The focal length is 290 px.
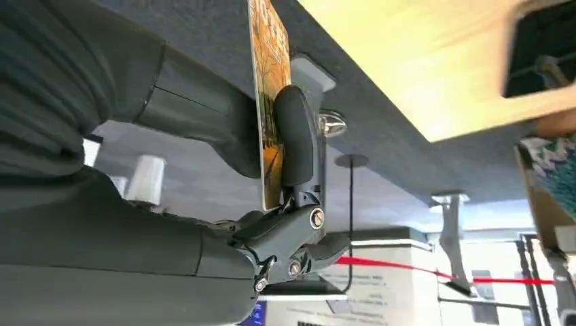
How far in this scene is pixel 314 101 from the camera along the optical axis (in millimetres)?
1527

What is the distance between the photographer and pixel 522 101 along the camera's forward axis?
0.40 meters

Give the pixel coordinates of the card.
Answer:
[267, 102]

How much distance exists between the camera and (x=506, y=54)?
1.070 ft
